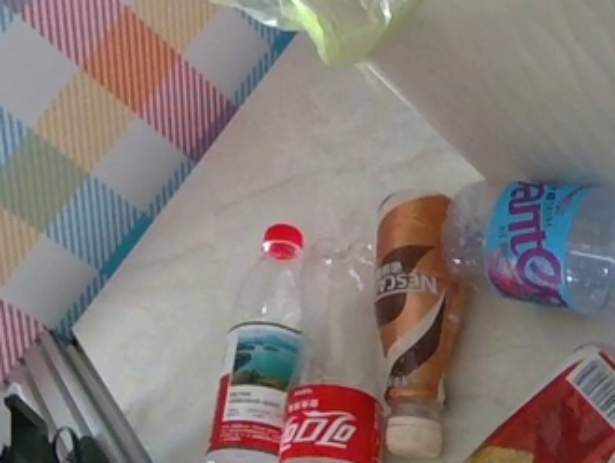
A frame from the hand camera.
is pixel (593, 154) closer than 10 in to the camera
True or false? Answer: False
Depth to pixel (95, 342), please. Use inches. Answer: It's roughly 30.2 in from the lens.
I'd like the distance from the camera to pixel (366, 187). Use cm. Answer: About 62.9 cm.
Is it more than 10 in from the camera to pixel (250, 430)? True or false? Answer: True
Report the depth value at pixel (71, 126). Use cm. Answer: Depth: 79.6 cm.
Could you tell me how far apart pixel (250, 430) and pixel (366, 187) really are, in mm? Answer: I get 235 mm.
